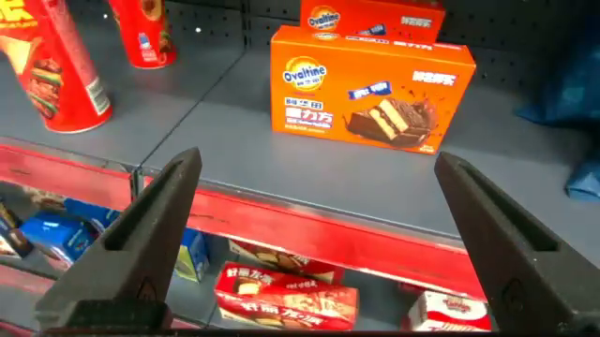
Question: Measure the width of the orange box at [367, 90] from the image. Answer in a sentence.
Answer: That'd be about 10.9 cm.

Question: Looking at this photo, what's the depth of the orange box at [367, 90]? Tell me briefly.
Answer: Roughly 30.2 cm.

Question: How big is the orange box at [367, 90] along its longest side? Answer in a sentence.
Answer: It measures roughly 18.6 cm.

